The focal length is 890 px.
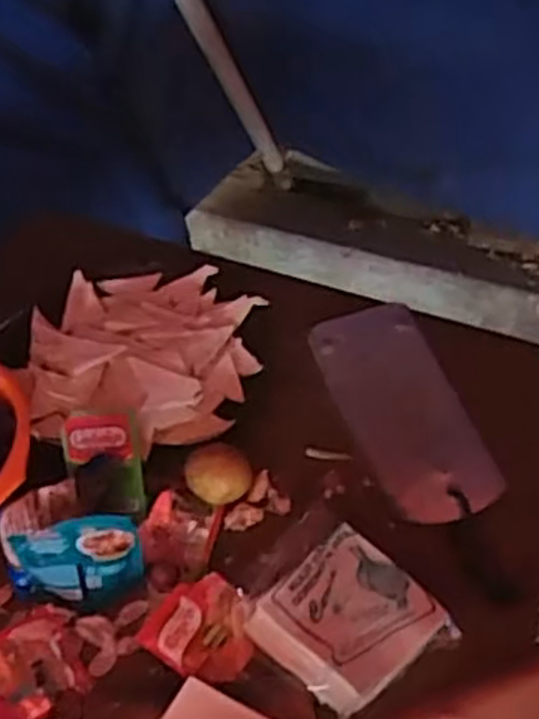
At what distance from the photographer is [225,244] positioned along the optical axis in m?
1.95

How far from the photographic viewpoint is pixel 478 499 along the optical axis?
2.440 feet

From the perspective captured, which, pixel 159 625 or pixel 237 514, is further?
pixel 237 514

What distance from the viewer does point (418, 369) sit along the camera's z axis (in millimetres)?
836

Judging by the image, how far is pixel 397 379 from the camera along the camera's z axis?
0.83 m

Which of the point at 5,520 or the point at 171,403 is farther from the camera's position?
the point at 171,403

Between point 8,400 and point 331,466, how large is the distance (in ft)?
0.94

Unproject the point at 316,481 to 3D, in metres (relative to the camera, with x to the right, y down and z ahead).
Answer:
(0.041, 0.106, 0.759)

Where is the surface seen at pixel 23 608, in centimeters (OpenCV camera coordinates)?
(-19.4, 19.6, 68.4)

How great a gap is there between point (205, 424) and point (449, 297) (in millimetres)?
1147

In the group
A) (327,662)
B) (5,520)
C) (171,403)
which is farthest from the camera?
(171,403)

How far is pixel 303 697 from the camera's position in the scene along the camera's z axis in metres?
0.63

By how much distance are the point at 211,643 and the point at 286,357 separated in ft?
0.95

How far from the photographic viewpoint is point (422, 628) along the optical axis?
0.65 m

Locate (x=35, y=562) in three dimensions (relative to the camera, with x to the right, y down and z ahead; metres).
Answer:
(-0.174, 0.151, 0.650)

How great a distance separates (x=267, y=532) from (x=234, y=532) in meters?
0.03

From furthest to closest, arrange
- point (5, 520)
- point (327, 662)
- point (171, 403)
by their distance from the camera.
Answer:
point (171, 403) > point (5, 520) > point (327, 662)

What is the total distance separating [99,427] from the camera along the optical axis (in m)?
0.73

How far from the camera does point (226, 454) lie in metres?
0.73

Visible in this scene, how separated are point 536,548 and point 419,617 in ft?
0.41

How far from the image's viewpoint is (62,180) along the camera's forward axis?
4.365 feet

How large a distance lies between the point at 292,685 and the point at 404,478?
211mm

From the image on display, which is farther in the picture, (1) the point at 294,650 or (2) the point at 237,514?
(2) the point at 237,514
